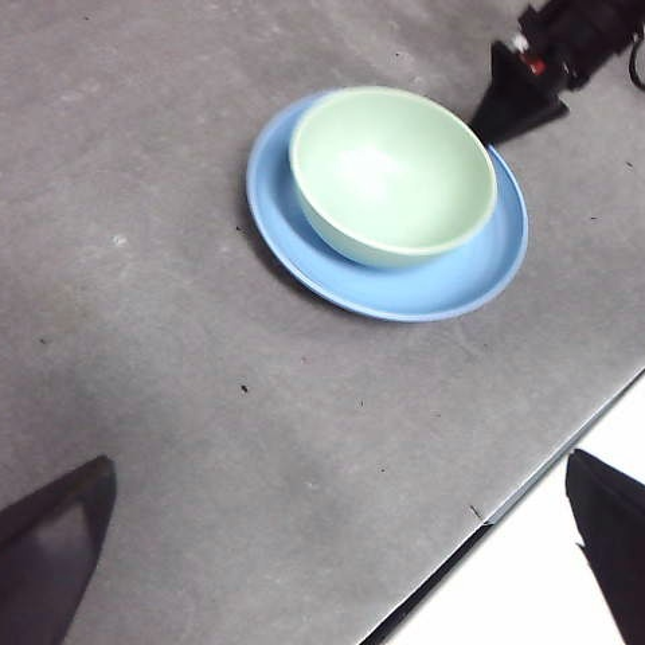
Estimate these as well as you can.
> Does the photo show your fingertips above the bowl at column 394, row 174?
No.
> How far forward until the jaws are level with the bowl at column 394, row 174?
38.4 centimeters.
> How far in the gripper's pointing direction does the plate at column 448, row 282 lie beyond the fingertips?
30.9 centimeters.
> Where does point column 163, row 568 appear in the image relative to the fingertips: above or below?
Below.
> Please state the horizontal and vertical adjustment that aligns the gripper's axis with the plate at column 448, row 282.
Right 7.3 centimeters, down 5.3 centimeters.
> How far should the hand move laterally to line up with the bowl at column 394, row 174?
Right 3.9 centimeters.
